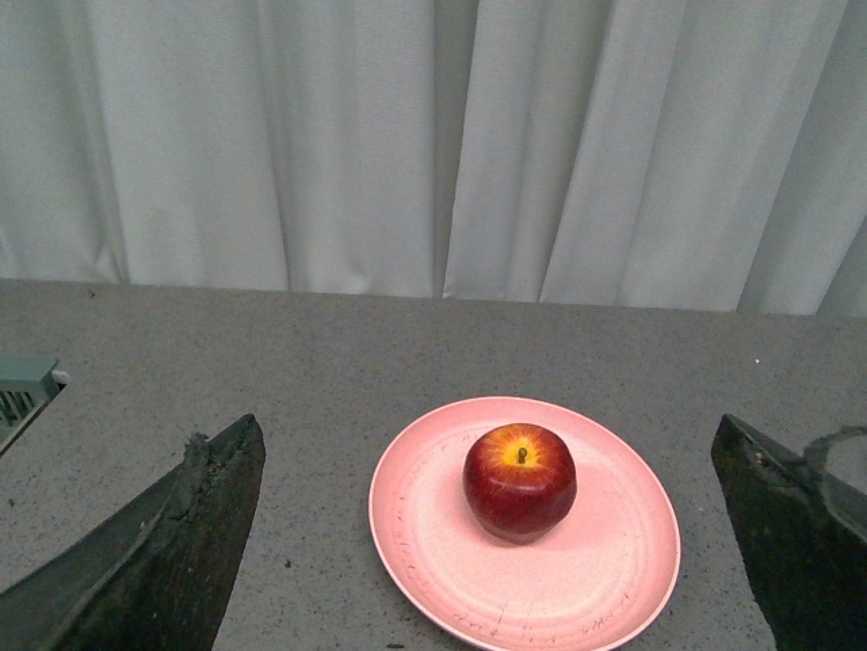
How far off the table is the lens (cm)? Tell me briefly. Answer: The camera is at 34.8 cm.
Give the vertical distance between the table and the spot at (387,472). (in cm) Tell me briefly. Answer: It's 2.4 cm up.
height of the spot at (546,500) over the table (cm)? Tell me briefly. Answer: It's 6.2 cm up.
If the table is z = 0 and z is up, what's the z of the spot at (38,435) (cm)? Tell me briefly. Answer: It's 0.0 cm up.
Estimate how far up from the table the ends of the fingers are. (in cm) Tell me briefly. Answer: I'd estimate 27.7 cm.
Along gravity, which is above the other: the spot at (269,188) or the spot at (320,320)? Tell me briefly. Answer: It's the spot at (269,188).
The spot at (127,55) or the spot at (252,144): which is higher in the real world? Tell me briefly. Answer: The spot at (127,55) is higher.
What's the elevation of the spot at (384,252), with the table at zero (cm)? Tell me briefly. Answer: It's 6.2 cm up.
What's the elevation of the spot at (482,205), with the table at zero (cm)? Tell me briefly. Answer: It's 13.2 cm up.
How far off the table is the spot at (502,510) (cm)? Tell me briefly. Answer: It's 5.4 cm up.
